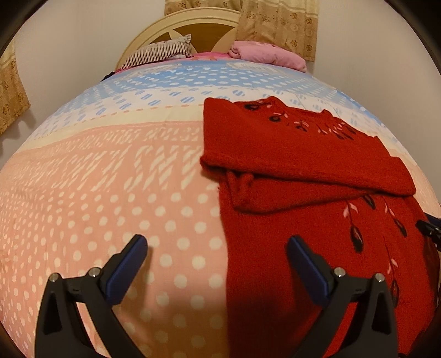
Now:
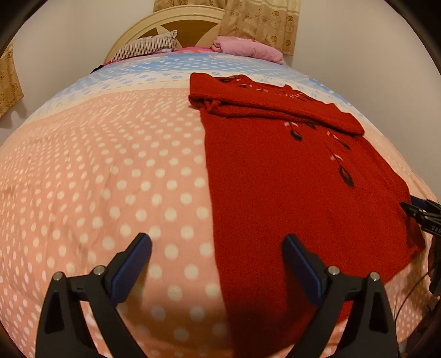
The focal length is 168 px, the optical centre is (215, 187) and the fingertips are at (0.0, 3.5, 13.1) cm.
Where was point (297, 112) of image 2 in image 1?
[356, 181]
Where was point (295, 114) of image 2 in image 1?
[354, 186]
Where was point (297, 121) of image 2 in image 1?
[355, 196]
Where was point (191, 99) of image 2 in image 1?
[205, 164]
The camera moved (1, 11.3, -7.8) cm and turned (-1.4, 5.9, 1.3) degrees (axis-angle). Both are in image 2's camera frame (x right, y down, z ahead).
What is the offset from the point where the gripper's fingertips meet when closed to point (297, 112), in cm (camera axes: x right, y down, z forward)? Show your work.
Same point in image 1: (356, 181)
Lens distortion: too large to triangulate
Depth ~ 23.6 cm
Right of the camera ~ 13.7 cm
Down from the camera ~ -12.6 cm
From the fingertips = (right, down, depth) - fingertips = (13.7, -12.6, 23.6) - (0.0, 3.5, 13.1) = (13.7, -16.1, 10.5) cm
Is that point where the fingertips would close? no
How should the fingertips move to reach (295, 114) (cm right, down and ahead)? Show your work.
Same point in image 1: (354, 186)
Lens distortion: too large to triangulate
Depth ~ 23.7 cm
Right of the camera ~ 13.3 cm
Down from the camera ~ -12.2 cm
From the fingertips = (right, down, depth) - fingertips = (13.3, -12.2, 23.7) - (0.0, 3.5, 13.1) = (13.3, -15.7, 10.6) cm
Is that point where the fingertips would close? no
